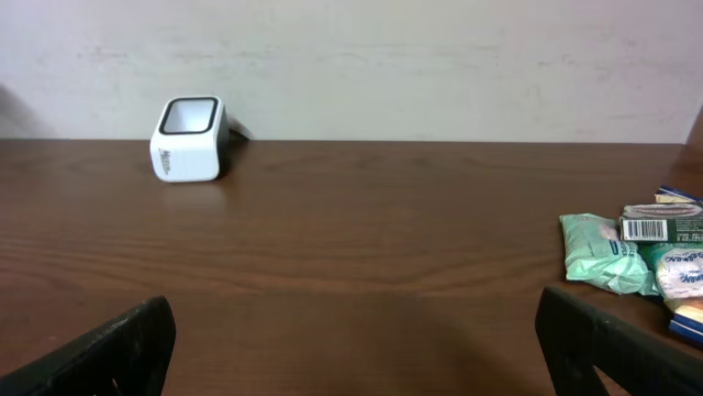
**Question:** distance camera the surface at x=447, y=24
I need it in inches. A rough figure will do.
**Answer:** 19in

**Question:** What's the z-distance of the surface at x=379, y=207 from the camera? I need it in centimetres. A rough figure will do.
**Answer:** 44cm

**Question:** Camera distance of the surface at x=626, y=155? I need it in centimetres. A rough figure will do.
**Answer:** 56cm

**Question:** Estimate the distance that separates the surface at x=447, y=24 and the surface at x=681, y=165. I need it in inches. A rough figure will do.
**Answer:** 16in

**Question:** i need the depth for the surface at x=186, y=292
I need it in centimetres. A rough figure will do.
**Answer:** 32cm

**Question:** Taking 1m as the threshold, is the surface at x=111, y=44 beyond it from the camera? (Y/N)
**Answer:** N

